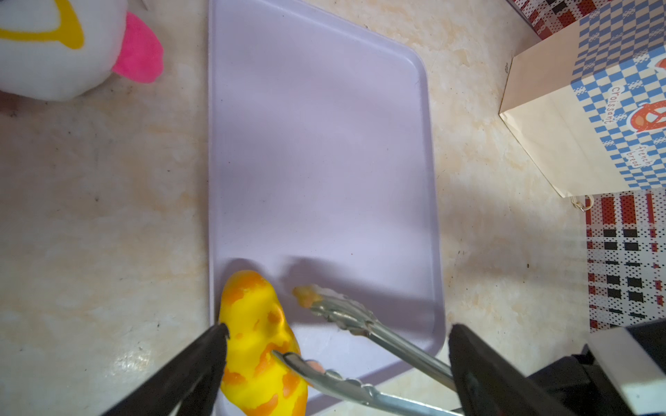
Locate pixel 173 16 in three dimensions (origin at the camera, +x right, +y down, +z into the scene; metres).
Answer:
(-0.138, -0.149, 0.197)

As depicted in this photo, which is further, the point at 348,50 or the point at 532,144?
the point at 532,144

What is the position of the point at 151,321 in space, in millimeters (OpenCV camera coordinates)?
(-140, 82, 175)

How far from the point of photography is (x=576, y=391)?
185mm

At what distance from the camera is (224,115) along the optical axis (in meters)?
0.207

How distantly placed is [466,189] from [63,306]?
1.468 ft

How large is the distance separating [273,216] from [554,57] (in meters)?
0.519

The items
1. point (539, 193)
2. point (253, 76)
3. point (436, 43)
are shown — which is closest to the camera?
point (253, 76)

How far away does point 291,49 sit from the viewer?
0.243 metres

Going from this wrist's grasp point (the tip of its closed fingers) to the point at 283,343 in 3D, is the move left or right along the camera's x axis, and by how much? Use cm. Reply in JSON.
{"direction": "left", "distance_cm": 4.1}

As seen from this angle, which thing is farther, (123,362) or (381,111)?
(381,111)

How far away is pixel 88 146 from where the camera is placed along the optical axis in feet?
0.545

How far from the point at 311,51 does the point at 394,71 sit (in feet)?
0.389

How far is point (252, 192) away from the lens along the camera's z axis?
21.3 cm

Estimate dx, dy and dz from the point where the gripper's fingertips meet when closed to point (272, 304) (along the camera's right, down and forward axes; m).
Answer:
(-0.051, 0.024, 0.093)

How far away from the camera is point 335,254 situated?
9.73 inches

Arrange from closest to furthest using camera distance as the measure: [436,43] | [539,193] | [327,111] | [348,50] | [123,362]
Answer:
[123,362], [327,111], [348,50], [436,43], [539,193]

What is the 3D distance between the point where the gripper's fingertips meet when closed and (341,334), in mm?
168

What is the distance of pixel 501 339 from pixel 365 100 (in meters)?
0.413

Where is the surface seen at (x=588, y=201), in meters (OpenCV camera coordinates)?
(0.685, -0.008, 0.639)

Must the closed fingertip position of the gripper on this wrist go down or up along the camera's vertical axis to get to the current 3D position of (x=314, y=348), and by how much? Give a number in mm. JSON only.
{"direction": "down", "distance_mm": 80}

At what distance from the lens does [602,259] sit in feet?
1.973

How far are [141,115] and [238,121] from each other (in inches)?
2.75

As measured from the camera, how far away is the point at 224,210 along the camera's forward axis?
201 millimetres

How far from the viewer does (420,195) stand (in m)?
0.315

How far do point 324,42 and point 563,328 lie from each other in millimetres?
680

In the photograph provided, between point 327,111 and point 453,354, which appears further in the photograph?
point 327,111
